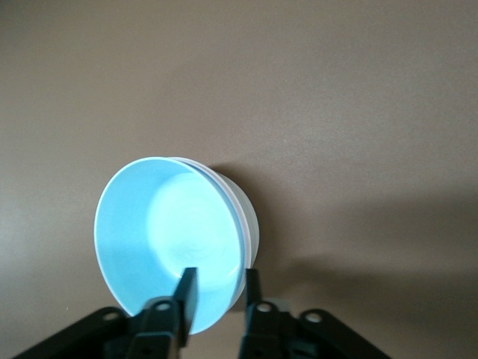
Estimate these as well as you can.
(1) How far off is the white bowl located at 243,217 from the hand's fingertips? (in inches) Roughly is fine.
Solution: 2 inches.
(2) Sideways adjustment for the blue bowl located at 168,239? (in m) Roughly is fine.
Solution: Left by 0.05 metres.
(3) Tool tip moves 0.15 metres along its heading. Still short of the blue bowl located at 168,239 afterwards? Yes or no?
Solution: No.
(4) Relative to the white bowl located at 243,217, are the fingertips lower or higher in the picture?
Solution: Lower.
